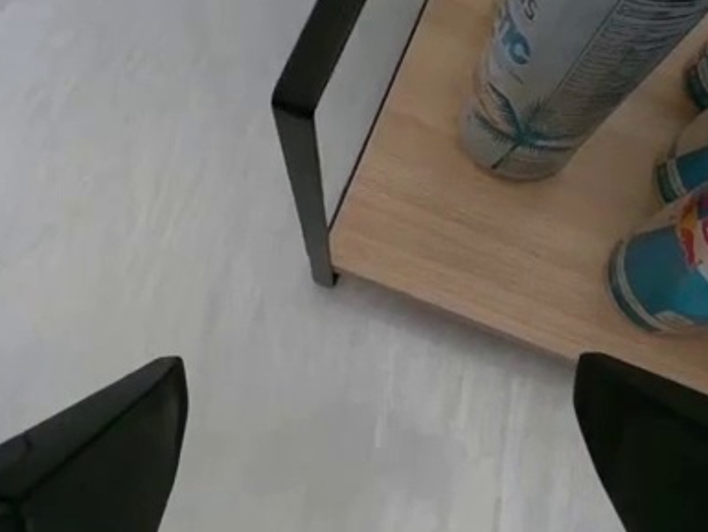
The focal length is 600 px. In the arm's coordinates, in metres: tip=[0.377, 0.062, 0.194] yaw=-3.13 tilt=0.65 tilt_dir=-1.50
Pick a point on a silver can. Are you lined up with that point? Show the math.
Silver can: pixel (593, 17)
Where the gripper would land if lowered vertically: (367, 443)
Offset right in the image ≈ 0.062 m
Offset up in the image ≈ 0.107 m
Image right, in the arm's axes = (cos(yaw), sin(yaw)) = (cos(-3.13), sin(-3.13)) = (-1.000, -0.012)
Image up, in the arm's axes = (-sin(yaw), cos(yaw)) = (0.012, -1.000)
Move = offset right × image right + offset up × image up = 0.062 × (-1.000, -0.012) + 0.107 × (0.012, -1.000) = (-0.061, -0.108) m
Goal = tip + move = (0.377, 0.062) + (-0.061, -0.108) = (0.316, -0.046) m
Distance to move = √((-0.061)² + (-0.108)²) = 0.124 m
Lined up (within 0.02 m)? 0.124 ≥ 0.02, so no
